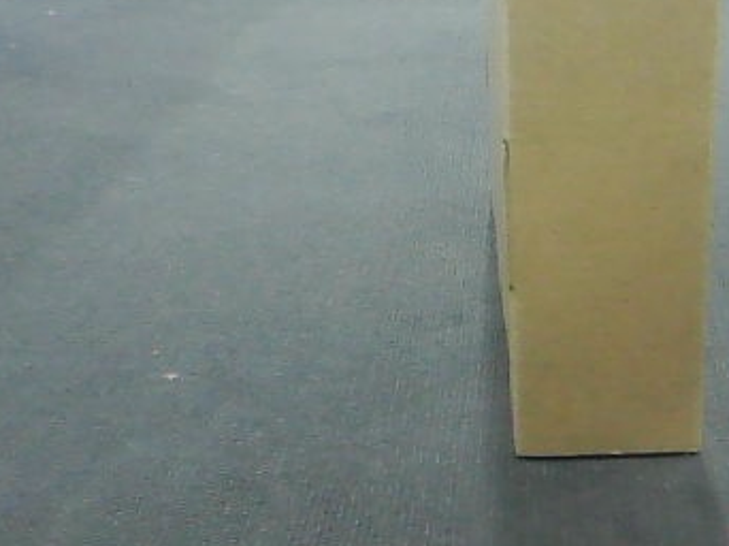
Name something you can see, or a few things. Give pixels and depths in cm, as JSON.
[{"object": "dark grey conveyor belt", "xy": [158, 323], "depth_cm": 40.6}]
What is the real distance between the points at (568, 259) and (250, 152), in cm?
37.3
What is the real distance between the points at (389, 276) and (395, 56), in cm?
38.3
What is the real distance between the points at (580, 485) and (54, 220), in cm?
33.0
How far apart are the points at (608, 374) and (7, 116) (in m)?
0.527
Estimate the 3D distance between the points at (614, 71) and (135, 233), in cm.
30.5
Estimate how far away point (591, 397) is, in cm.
29.8
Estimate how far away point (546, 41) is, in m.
0.261
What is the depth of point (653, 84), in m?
0.264
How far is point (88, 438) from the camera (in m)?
0.334
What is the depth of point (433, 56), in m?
0.794
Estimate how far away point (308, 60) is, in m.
0.783
